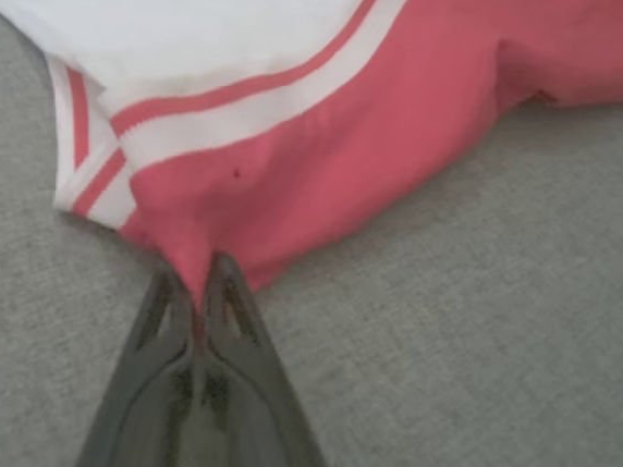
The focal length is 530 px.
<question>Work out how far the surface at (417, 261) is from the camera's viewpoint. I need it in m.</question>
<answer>About 0.136 meters from the camera.</answer>
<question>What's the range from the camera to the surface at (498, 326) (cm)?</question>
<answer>The depth is 13.4 centimeters.</answer>
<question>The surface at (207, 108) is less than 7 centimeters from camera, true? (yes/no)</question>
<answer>No</answer>
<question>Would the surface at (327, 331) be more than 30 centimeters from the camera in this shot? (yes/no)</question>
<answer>No</answer>
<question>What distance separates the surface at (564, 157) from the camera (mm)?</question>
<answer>Somewhere near 183 millimeters.</answer>
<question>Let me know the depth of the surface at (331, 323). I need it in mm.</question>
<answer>I'd estimate 117 millimeters.</answer>
